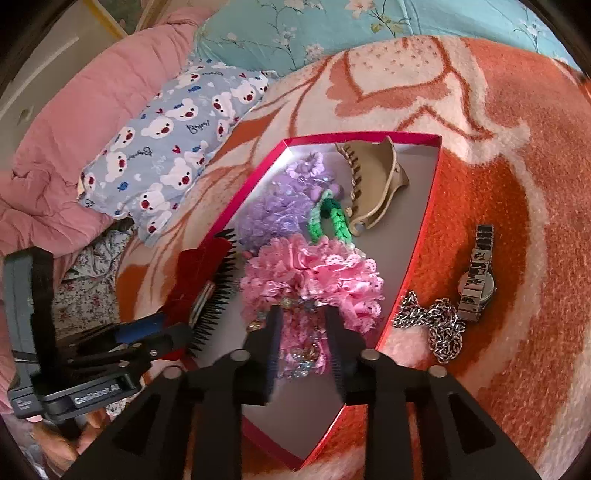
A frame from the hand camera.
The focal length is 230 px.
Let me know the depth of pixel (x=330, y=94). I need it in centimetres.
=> I'd say 34.8 cm.
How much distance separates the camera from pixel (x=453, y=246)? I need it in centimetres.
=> 15.1 cm or so.
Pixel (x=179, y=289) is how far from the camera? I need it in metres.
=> I'd say 0.206 m.
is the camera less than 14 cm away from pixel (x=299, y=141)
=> No
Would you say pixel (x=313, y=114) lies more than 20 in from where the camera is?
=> No
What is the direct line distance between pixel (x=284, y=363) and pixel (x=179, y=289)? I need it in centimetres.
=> Best guess: 13.3 cm.
